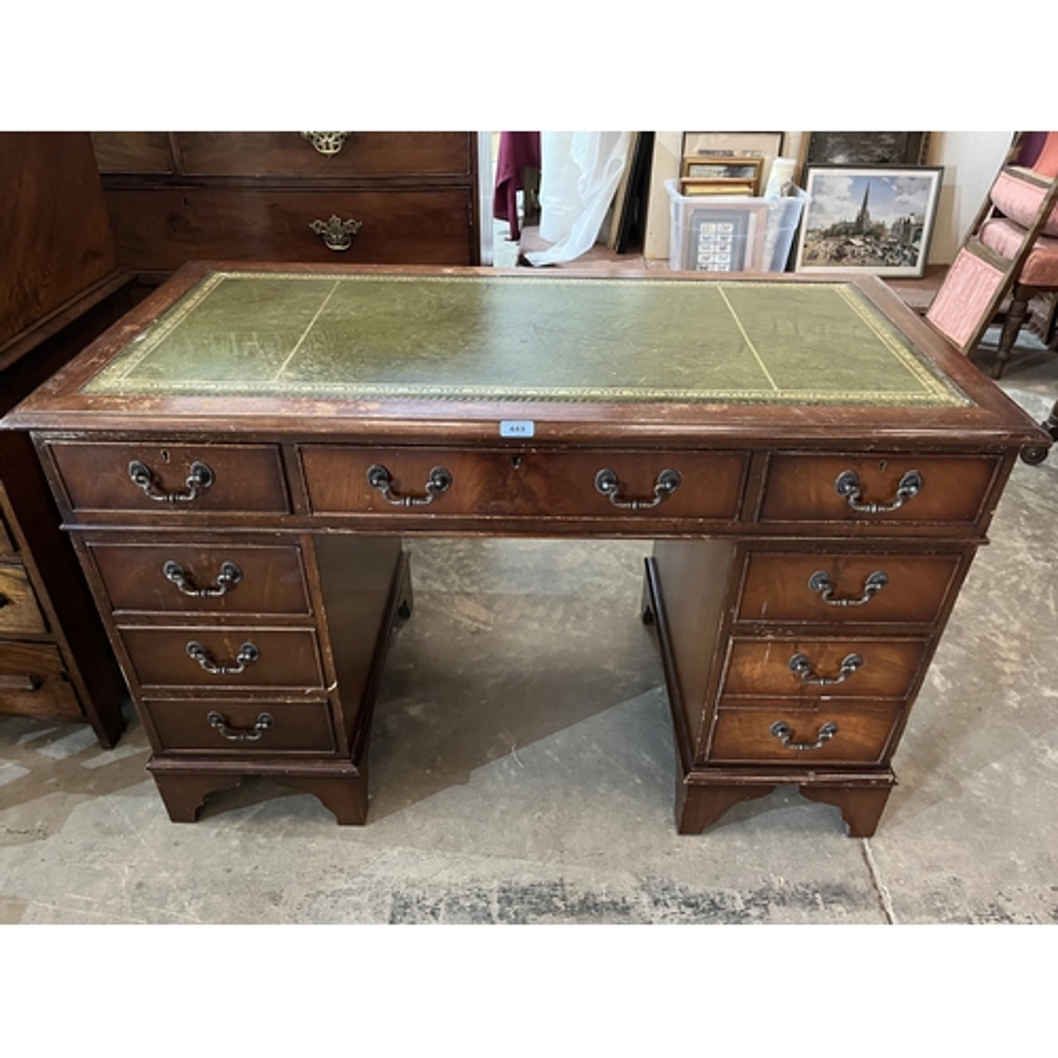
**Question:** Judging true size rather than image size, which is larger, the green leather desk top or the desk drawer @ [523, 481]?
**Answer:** The green leather desk top.

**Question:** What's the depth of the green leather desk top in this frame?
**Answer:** ~1.51 m.

